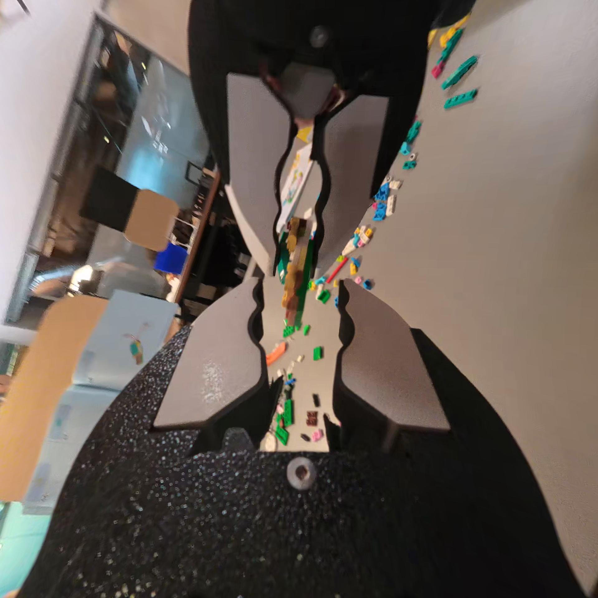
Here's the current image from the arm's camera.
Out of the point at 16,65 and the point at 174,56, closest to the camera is the point at 16,65.
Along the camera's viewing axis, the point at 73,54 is 9.1 ft out.
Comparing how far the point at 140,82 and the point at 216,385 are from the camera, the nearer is the point at 216,385.
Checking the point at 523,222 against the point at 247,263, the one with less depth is the point at 523,222.
